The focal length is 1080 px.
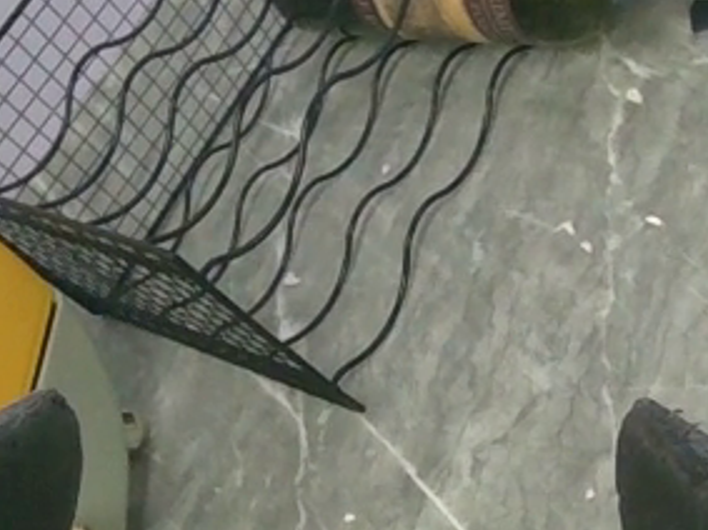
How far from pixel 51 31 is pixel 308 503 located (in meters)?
0.378

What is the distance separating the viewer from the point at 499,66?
21.38 inches

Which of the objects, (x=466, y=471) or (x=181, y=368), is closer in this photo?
(x=466, y=471)

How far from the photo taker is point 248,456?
51.5cm

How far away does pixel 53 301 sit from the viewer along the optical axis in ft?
1.609

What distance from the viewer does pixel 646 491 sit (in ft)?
0.424

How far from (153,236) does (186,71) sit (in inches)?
5.09

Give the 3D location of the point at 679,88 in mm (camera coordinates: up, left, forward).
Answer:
(84, -155, 510)

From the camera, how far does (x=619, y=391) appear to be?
1.453 ft

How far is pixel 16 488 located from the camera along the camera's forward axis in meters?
0.123

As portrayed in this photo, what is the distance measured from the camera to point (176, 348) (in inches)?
22.63

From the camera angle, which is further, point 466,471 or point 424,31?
point 424,31

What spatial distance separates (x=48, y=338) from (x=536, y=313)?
0.216 m

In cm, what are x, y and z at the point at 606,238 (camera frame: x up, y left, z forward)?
(1.2, -11.4, 48.5)

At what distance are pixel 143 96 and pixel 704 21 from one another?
0.356 m

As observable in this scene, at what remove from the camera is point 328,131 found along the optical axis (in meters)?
0.604

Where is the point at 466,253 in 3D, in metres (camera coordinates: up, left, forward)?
(0.005, -0.054, 0.518)

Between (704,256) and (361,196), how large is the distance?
0.609ft

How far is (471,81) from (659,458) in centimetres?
46.8

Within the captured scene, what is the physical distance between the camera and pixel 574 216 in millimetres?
501
